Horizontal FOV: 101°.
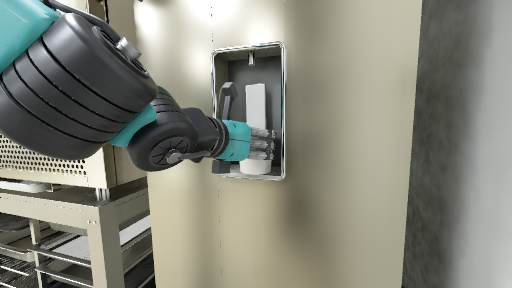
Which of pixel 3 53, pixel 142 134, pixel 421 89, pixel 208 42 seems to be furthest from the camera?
pixel 421 89

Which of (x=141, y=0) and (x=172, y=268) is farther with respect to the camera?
(x=172, y=268)

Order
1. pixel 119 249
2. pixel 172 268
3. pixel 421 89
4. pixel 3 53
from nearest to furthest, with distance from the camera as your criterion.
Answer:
pixel 3 53, pixel 172 268, pixel 119 249, pixel 421 89

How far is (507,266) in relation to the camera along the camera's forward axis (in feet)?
1.34

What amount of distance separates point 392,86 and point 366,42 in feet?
0.29

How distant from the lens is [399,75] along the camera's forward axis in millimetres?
362

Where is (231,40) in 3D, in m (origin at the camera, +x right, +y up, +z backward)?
(-0.048, 0.203, -0.417)

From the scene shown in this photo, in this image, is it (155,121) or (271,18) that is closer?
(155,121)

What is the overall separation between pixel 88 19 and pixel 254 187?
14.11 inches

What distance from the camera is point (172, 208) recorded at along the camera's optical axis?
52.8 cm

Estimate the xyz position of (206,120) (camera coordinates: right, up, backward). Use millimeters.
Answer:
(-65, 31, -279)

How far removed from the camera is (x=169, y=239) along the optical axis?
54.6cm

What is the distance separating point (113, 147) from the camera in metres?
0.55

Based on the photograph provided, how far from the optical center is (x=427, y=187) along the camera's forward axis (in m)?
0.72

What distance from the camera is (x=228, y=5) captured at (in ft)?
1.35

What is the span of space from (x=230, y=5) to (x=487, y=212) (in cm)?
69.0

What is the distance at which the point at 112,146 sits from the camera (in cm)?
54.7

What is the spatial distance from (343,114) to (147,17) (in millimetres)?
485

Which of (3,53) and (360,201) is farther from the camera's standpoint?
(360,201)

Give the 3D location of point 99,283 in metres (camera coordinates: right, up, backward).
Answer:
(-0.452, -0.403, -0.614)

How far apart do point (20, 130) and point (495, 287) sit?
2.508 ft

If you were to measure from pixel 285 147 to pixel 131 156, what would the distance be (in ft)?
0.89

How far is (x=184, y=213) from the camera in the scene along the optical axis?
512 millimetres
